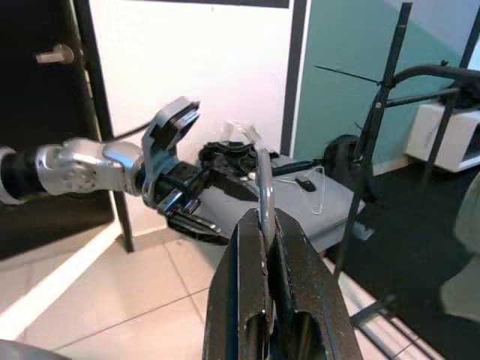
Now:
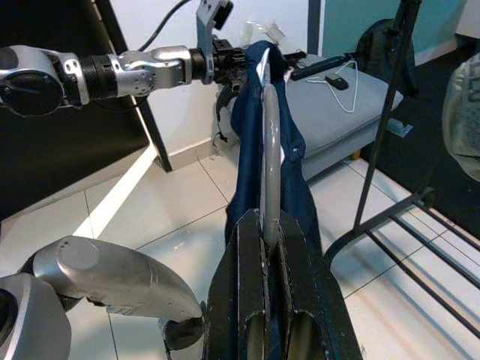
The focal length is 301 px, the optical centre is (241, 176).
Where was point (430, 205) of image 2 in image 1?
[394, 314]
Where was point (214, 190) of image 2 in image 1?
[175, 278]
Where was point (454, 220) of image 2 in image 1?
[418, 332]
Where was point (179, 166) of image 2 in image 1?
[142, 248]
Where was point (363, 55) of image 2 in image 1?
[329, 163]
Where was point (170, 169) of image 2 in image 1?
[132, 250]
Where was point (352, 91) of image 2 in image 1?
[319, 194]
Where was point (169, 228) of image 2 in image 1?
[120, 318]
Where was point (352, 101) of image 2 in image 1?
[319, 204]
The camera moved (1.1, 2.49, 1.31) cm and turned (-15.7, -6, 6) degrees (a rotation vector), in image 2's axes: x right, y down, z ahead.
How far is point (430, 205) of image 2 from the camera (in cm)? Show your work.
Match in image 1: (394, 314)
Lens distortion: small
Without the rotation = (394, 314) rotated by (15.7, 6, -6) degrees = (432, 211)
Disparity in y = 211 - 205 = 6 px, too small to triangulate
Depth by eye ≈ 95.4 cm
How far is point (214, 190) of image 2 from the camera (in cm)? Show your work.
Match in image 1: (175, 278)
Lens distortion: small
Without the rotation = (175, 278) rotated by (15.7, 6, -6) degrees = (216, 195)
Disparity in y = 195 - 190 = 5 px, too small to triangulate
Depth by eye ≈ 130.0 cm
